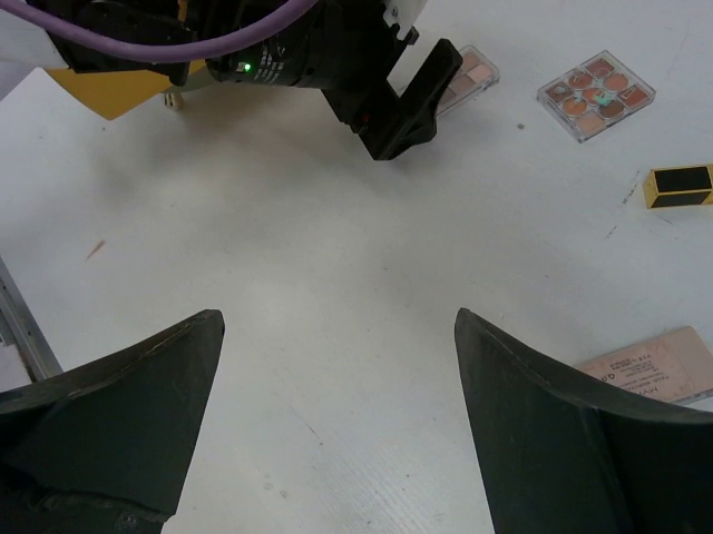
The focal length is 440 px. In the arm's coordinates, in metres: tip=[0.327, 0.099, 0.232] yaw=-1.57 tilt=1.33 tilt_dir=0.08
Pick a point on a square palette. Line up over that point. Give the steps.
Square palette: at (591, 99)
Spot straight below the gripper: (424, 407)
Gap right in the picture ≈ 0.164 m
Gap up in the picture ≈ 0.256 m
Picture right, in the arm's axes = (cos(yaw), sin(yaw)) = (cos(-1.57), sin(-1.57)) = (0.001, -1.000)
Picture up, in the arm's axes = (-sin(yaw), cos(yaw)) = (1.000, 0.001)
Move = gap right × picture right + gap up × picture up = 0.164 × (0.001, -1.000) + 0.256 × (1.000, 0.001) = (0.256, -0.164) m
Goal = tip + move = (0.327, 0.099) + (0.256, -0.164) = (0.583, -0.065) m
Length of the move = √(0.256² + (-0.164)²) = 0.304 m
Lined up already (within 0.02 m)? 0.304 ≥ 0.02, so no
